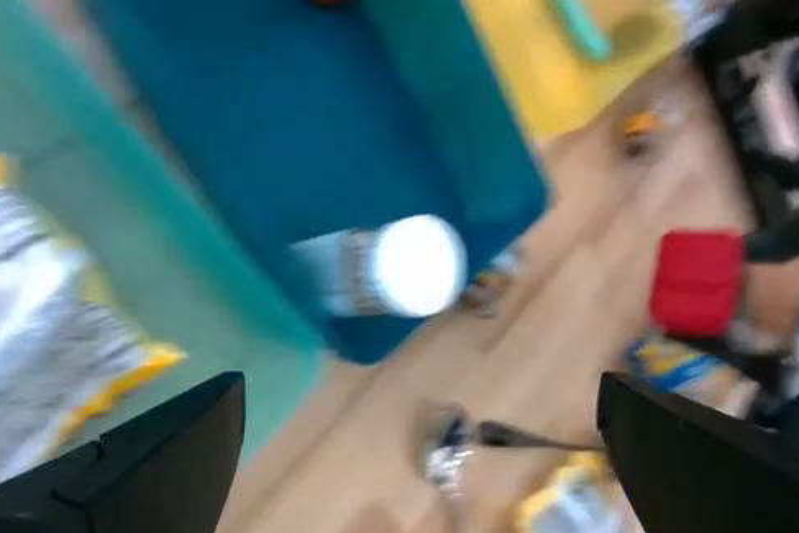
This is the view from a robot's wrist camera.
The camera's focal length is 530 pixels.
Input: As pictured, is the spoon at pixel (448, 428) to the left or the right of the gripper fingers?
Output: Right
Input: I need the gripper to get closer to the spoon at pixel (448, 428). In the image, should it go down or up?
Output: Down
